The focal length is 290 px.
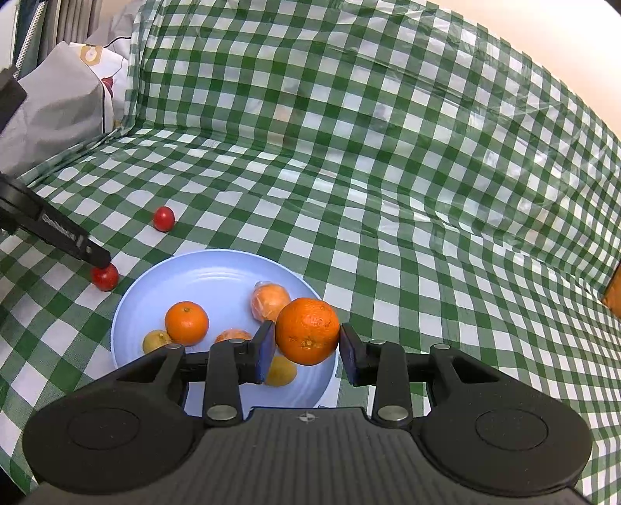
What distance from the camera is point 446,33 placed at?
391 mm

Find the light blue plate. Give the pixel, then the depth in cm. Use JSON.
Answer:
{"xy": [217, 268], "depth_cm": 29.8}

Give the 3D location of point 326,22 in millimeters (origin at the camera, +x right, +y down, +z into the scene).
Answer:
(35, -455, 416)

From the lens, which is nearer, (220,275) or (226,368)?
(226,368)

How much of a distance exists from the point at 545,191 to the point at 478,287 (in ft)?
1.103

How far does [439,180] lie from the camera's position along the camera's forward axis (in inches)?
21.03

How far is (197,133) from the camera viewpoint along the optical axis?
0.550 metres

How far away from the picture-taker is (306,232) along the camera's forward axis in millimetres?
397

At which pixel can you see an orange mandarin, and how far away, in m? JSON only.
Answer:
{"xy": [308, 330], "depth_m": 0.135}

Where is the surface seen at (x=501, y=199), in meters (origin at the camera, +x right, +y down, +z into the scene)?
(0.415, -0.131, 0.512)

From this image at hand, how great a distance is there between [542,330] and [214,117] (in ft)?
2.466

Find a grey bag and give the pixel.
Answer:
(58, 112)

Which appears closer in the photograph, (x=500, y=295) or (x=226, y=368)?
(x=226, y=368)

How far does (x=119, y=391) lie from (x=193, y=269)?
0.795 ft

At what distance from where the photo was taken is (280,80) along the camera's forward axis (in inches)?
18.97

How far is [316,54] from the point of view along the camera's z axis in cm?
44.4

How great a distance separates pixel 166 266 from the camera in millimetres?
266

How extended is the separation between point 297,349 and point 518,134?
623 millimetres

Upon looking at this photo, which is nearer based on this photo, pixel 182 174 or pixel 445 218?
pixel 182 174

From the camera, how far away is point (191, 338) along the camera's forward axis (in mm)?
221
